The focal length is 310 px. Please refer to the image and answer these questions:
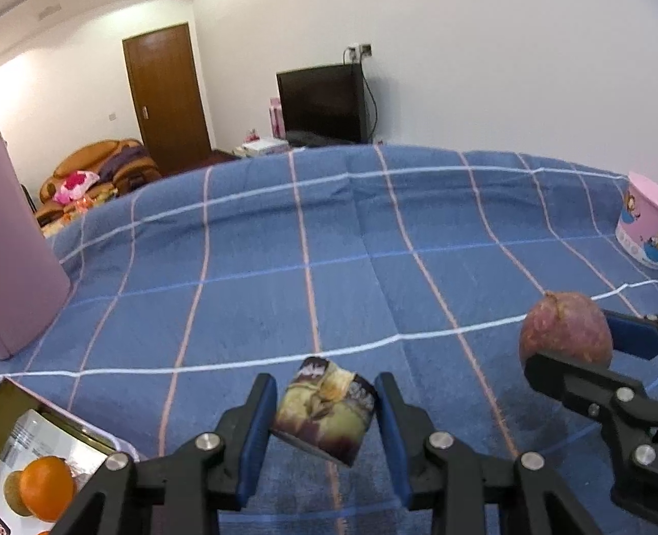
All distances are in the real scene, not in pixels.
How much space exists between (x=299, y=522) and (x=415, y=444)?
73mm

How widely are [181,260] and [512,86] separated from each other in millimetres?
1178

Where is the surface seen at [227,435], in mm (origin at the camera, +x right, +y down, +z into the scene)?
(-29, 48, 77)

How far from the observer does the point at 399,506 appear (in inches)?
3.98

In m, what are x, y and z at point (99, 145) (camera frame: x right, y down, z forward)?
(-2.632, -1.516, 2.706)

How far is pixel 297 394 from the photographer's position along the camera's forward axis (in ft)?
0.312

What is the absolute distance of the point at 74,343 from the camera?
7.67 inches

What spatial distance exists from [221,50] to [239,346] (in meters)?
3.620

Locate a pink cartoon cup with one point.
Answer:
[653, 230]

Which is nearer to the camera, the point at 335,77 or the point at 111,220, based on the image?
the point at 111,220

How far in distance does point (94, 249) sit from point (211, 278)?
0.181 meters

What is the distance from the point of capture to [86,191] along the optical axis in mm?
2316

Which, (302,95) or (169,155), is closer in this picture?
(302,95)

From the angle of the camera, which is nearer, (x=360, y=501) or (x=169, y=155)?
(x=360, y=501)

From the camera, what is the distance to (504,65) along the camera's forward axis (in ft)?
2.697

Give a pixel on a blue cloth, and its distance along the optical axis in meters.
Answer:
(283, 271), 0.248 meters

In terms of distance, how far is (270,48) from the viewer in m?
1.966

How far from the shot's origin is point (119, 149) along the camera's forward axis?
280.6 cm

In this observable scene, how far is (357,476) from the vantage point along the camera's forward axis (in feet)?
0.378
